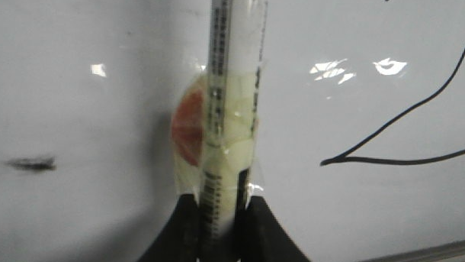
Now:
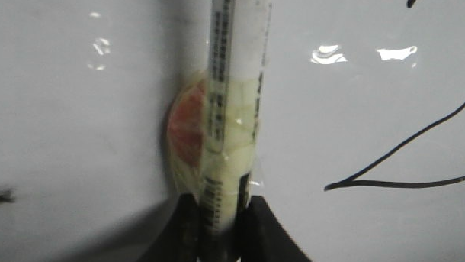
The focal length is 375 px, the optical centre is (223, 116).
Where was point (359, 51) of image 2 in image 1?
[344, 39]
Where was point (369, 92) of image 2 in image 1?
[355, 76]
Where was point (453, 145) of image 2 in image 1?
[436, 125]
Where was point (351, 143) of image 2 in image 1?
[342, 123]
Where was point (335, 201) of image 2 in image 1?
[329, 176]
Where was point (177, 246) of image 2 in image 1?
on the gripper
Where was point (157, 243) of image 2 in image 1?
on the gripper
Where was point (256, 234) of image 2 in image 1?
on the gripper
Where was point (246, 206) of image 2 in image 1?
on the gripper
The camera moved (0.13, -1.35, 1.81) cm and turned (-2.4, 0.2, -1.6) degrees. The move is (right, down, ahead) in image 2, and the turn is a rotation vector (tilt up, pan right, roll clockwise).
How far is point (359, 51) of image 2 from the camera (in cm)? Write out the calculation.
Match in image 1: (344, 39)
Lens distortion: small
Without the rotation = (344, 39) rotated by (2.4, -0.2, 1.6) degrees = (346, 26)
Parallax in y = 26 - 51 = -25 px
Pixels from centre = 26 - 116 = -90 px
Depth = (focal length · move down - pixels from centre · move ahead) / parallax = (375 · (-1.35) - (-90) · 1.81) / (-25) = (-506.25 - (-162.9)) / (-25) = -343.35 / (-25) = 13.7 cm
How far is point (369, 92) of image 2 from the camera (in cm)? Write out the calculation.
Match in image 1: (355, 76)
Lens distortion: small
Without the rotation = (355, 76) rotated by (2.4, -0.2, 1.6) degrees = (355, 64)
Parallax in y = 64 - 92 = -28 px
Pixels from centre = 64 - 116 = -52 px
Depth = (focal length · move down - pixels from centre · move ahead) / parallax = (375 · (-1.35) - (-52) · 1.81) / (-28) = (-506.25 - (-94.12)) / (-28) = -412.13 / (-28) = 14.7 cm
